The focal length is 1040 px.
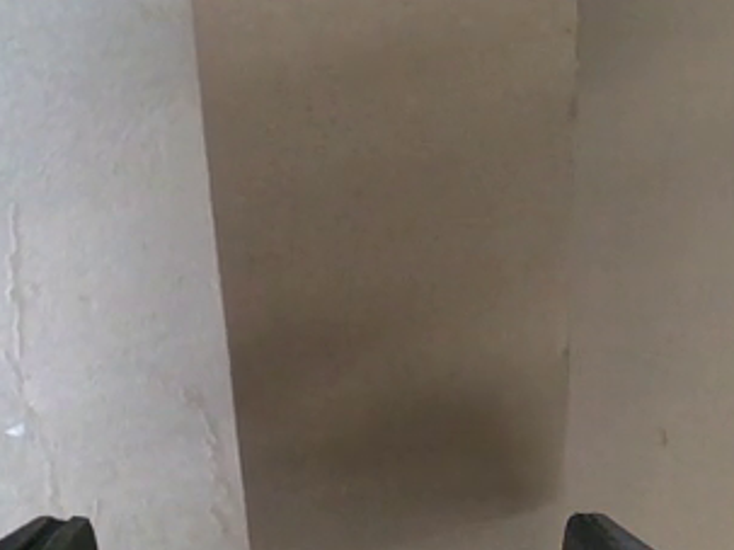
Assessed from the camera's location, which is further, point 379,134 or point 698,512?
point 698,512

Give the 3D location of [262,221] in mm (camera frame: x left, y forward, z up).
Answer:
(14, 143, 7)

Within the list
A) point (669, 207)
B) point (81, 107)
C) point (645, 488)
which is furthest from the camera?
point (645, 488)

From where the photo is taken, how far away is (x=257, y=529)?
0.157 meters

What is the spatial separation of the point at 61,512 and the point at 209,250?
7.6 cm

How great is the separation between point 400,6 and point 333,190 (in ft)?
0.083

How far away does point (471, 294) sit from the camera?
14.9 cm

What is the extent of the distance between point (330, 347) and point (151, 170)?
0.099m

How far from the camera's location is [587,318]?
25.8 centimetres

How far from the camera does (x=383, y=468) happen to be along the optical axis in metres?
0.156

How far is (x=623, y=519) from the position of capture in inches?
10.93

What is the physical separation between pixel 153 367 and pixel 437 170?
12.4 centimetres

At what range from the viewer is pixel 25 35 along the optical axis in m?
0.221

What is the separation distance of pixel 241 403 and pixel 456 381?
0.104 ft

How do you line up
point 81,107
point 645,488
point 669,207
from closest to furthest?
1. point 81,107
2. point 669,207
3. point 645,488

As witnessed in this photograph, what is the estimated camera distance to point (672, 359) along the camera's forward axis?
0.870 ft

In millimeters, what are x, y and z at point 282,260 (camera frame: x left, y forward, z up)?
(12, 145, 2)

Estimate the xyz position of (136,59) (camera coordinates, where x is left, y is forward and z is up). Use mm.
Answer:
(49, 226, 45)

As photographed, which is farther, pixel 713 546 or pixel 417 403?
pixel 713 546

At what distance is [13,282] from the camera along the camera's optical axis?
235 millimetres

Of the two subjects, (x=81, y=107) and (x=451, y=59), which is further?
(x=81, y=107)

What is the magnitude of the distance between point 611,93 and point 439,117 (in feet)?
0.377

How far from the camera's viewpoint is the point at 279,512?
15.7 cm
